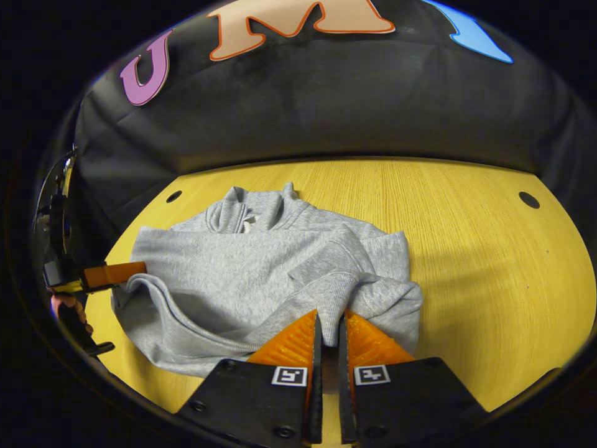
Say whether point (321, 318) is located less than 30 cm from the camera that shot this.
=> Yes.
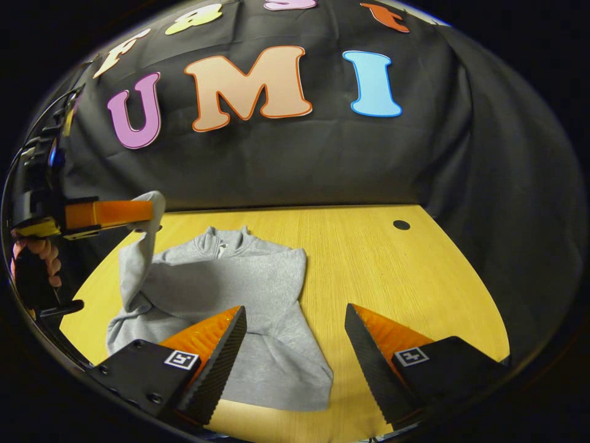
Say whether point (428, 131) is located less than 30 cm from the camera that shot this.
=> No.
